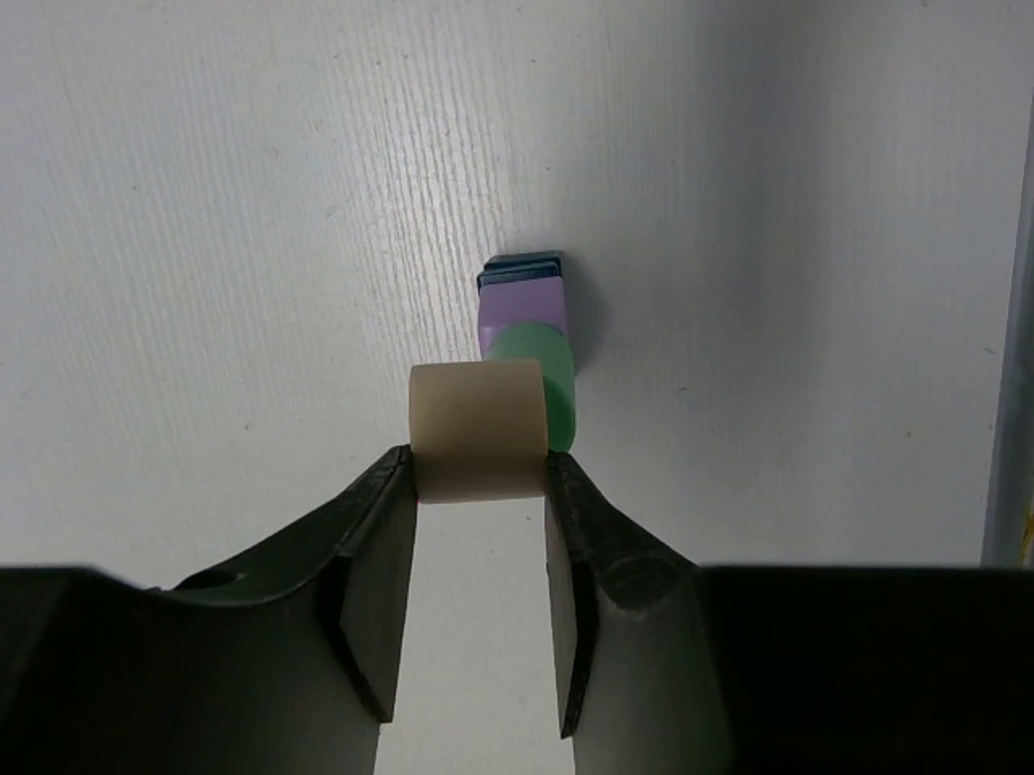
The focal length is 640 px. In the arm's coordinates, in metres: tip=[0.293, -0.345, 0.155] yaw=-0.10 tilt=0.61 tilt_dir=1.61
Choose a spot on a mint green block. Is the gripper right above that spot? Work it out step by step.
Mint green block: at (525, 339)
Where the gripper would land: (482, 464)
Error right in the picture ≈ 0.006 m
Error up in the picture ≈ 0.019 m
Picture right, in the arm's axes = (cos(yaw), sin(yaw)) = (cos(-0.10), sin(-0.10)) = (0.995, -0.100)
Picture up, in the arm's axes = (-sin(yaw), cos(yaw)) = (0.100, 0.995)
Move = error right × picture right + error up × picture up = 0.006 × (0.995, -0.100) + 0.019 × (0.100, 0.995) = (0.008, 0.018) m
Goal = tip + move = (0.293, -0.345) + (0.008, 0.018) = (0.301, -0.327) m
Distance to move = √(0.008² + 0.018²) = 0.01970 m
Lined up (within 0.02 m)? 0.01970 < 0.02, so yes
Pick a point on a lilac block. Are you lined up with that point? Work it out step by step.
Lilac block: at (529, 299)
Where the gripper would land: (482, 464)
Error right in the picture ≈ 0.005 m
Error up in the picture ≈ 0.028 m
Picture right, in the arm's axes = (cos(yaw), sin(yaw)) = (cos(-0.10), sin(-0.10)) = (0.995, -0.100)
Picture up, in the arm's axes = (-sin(yaw), cos(yaw)) = (0.100, 0.995)
Move = error right × picture right + error up × picture up = 0.005 × (0.995, -0.100) + 0.028 × (0.100, 0.995) = (0.008, 0.027) m
Goal = tip + move = (0.293, -0.345) + (0.008, 0.027) = (0.301, -0.318) m
Distance to move = √(0.008² + 0.027²) = 0.028 m
Lined up (within 0.02 m)? 0.028 ≥ 0.02, so no
